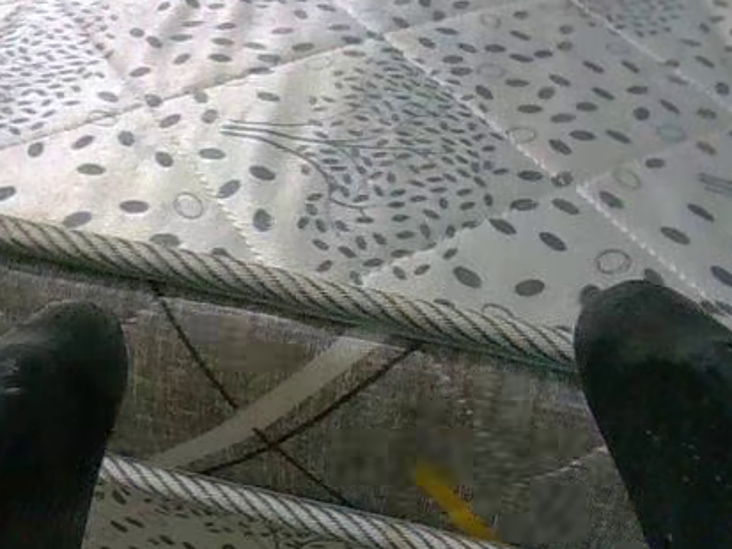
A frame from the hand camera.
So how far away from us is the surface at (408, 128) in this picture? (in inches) Roughly 9.8 inches.
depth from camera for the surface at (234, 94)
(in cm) That's 25.4 centimetres.
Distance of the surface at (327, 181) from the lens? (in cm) Approximately 22.7 centimetres.
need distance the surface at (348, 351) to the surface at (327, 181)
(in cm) Straight line: 6.0 centimetres.
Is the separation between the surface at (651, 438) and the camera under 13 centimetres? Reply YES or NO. YES
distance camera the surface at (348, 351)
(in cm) 19.7 centimetres from the camera.
